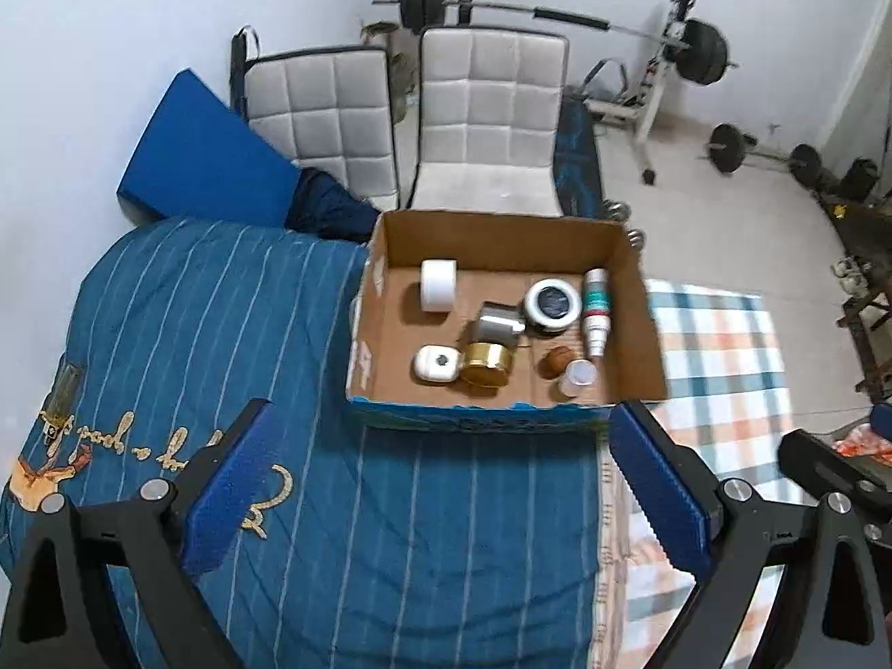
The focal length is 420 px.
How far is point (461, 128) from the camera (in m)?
1.117
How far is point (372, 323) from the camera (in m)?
0.494
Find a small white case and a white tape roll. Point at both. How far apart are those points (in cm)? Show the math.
Small white case: pixel (436, 364), depth ~ 49.1 cm
White tape roll: pixel (438, 284), depth ~ 50.7 cm
Difference across the image ~ 9.4 cm
Depth difference = 50.7 - 49.1 = 1.6 cm
Total distance = sqrt(difference across the image**2 + depth difference**2) = sqrt(9.4**2 + 1.6**2) = 9.5 cm
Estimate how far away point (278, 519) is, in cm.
39.4
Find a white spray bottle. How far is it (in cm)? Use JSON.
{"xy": [596, 310], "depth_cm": 52.7}
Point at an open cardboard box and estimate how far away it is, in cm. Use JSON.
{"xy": [633, 288], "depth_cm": 48.9}
